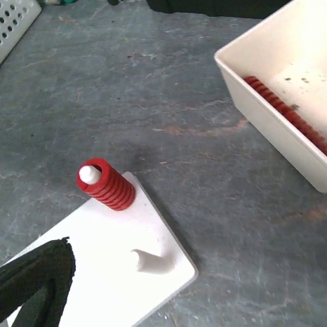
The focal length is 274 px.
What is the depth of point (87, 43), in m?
0.401
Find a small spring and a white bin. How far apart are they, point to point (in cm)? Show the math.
Small spring: at (107, 185), depth ≈ 21.5 cm
White bin: at (289, 141), depth ≈ 20.7 cm
Offset across the image ≈ 14.5 cm
Depth offset = 21.5 - 20.7 = 0.8 cm
Straight-line distance = sqrt(offset across the image^2 + depth offset^2) = sqrt(14.5^2 + 0.8^2) = 14.5 cm
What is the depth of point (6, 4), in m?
0.419
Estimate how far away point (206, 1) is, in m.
0.338
